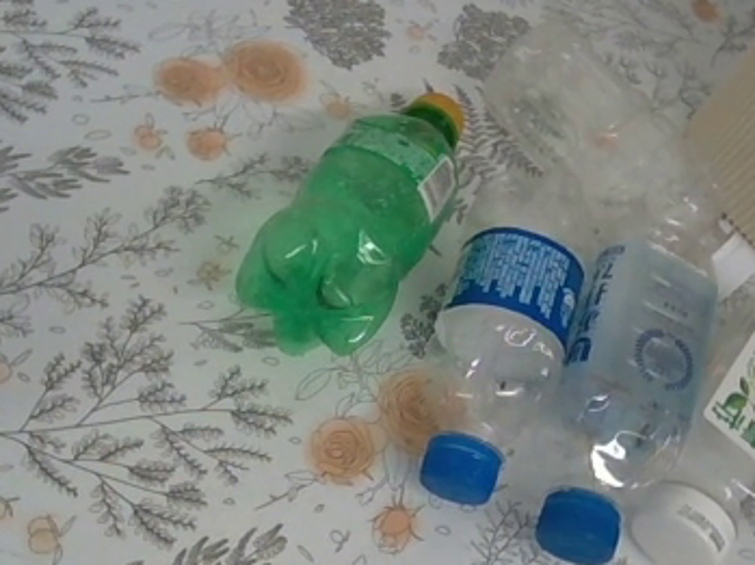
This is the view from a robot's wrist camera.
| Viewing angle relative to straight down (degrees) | 35 |
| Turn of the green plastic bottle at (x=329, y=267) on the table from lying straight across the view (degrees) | 61 |
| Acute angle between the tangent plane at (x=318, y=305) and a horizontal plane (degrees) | 69 |
